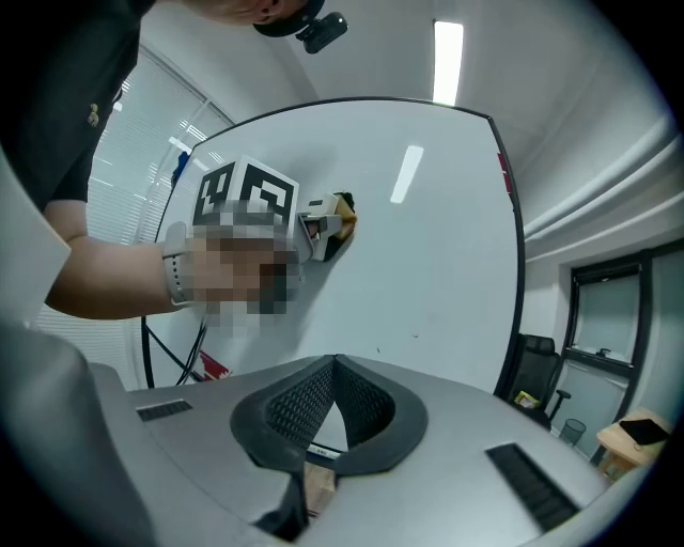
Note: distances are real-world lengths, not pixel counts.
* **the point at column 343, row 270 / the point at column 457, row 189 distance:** 10.7in.
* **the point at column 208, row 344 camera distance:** 13.1in.
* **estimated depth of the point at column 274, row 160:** 13.8in.
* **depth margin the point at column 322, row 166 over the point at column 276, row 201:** 7.2in.
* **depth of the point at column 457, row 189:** 9.8in.
